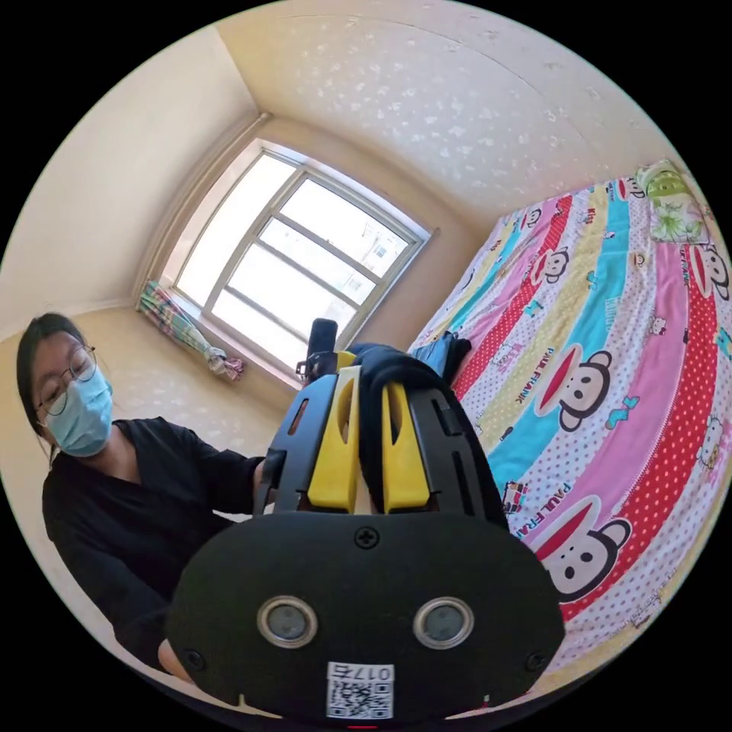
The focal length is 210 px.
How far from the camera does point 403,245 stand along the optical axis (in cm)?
166.6

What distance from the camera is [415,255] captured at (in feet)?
4.91

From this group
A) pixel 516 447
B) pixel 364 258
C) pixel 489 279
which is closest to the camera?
pixel 516 447

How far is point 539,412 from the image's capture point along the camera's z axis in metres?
0.38

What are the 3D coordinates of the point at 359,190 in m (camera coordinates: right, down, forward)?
(-0.043, -1.525, 1.394)

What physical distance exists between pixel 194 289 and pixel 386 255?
6.169ft

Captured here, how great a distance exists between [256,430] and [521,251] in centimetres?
195.7

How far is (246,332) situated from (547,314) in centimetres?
205.5

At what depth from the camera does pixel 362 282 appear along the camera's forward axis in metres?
1.71

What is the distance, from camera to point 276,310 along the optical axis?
172.9 cm

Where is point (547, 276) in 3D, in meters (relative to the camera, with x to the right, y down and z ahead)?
(0.627, -0.333, 0.527)

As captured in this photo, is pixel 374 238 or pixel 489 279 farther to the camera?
pixel 374 238

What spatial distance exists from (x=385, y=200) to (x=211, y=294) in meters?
1.72

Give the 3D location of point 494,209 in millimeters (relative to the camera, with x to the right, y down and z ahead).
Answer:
(886, -1118, 1035)

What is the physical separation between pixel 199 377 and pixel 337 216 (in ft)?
5.83

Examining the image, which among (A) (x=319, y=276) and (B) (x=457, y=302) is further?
(A) (x=319, y=276)

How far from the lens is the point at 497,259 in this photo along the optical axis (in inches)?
34.56

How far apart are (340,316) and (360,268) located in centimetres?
44.3

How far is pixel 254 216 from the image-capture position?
4.898 ft

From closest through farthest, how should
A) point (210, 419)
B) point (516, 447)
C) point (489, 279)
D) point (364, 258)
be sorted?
point (516, 447)
point (489, 279)
point (210, 419)
point (364, 258)

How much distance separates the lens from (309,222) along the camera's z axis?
155.5 centimetres

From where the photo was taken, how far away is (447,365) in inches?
29.22

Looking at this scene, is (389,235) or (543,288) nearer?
(543,288)
